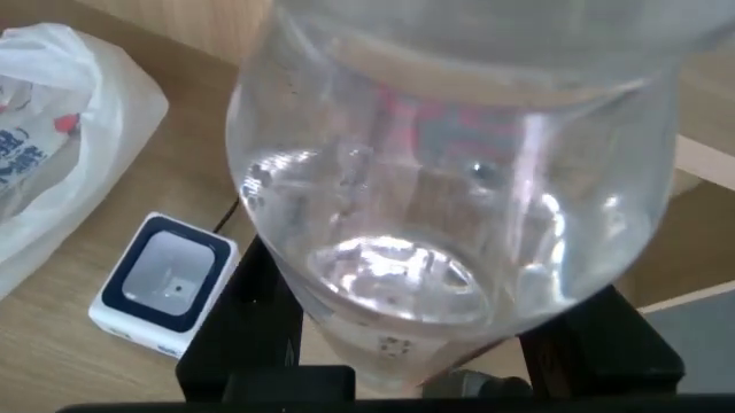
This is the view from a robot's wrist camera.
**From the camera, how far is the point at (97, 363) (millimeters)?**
340 mm

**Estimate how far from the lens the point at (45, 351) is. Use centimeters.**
33.4 cm

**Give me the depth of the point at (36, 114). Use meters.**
0.420 m

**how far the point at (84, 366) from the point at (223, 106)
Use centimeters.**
33.8 cm

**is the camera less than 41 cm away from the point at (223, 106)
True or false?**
False

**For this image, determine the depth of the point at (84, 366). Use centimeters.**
33.6 cm

